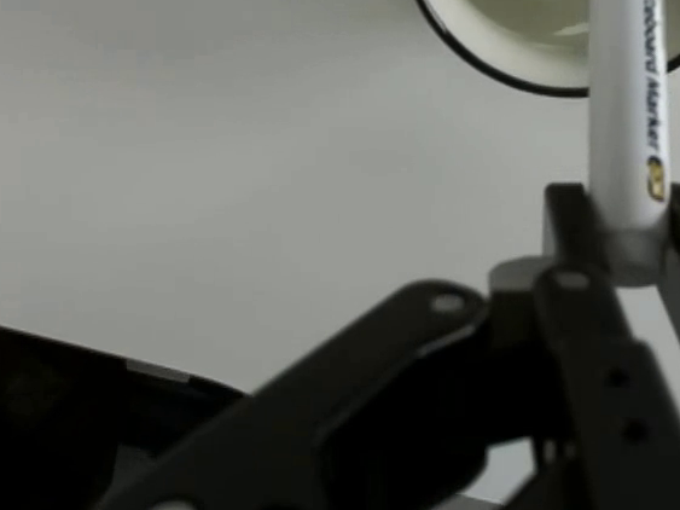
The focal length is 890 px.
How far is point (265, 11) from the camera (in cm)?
32.2
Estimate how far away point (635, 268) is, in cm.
15.7
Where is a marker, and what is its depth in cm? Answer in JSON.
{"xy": [628, 59], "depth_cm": 17.2}
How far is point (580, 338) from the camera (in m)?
0.106
